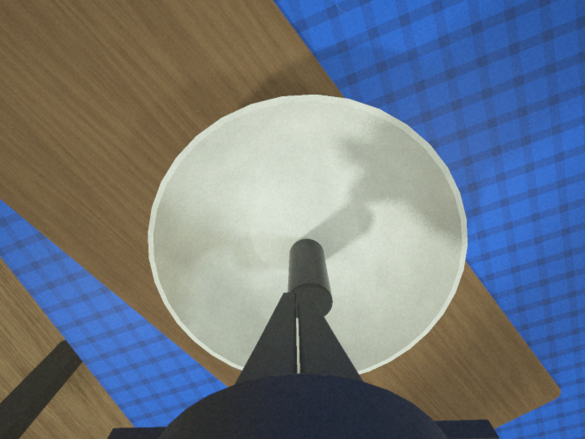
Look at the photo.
Along the viewing axis, the point at [5, 131] lies beyond the cylinder at [309, 273] by 1.1 inches.
Along the viewing axis, the point at [565, 374] lies beyond the bowl at [322, 197] by 2.4 inches.
Along the viewing axis, the point at [42, 415] lies beyond the point at [387, 53] by 54.1 inches.
Along the viewing axis, the point at [125, 235] lies beyond the point at [409, 347] by 1.3 inches.
From the viewpoint of this photo, the point at [130, 387] is 11.5 inches away.
